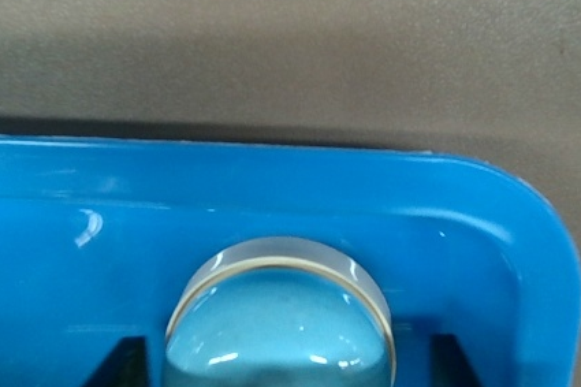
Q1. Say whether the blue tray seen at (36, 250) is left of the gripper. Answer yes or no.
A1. Yes

